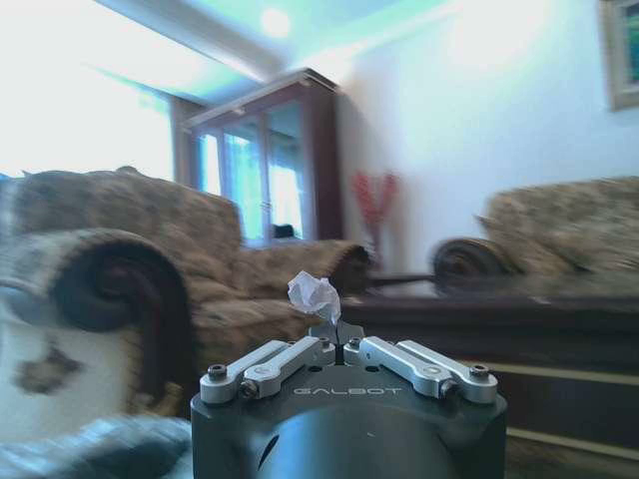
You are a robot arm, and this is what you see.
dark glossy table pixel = (479, 319)
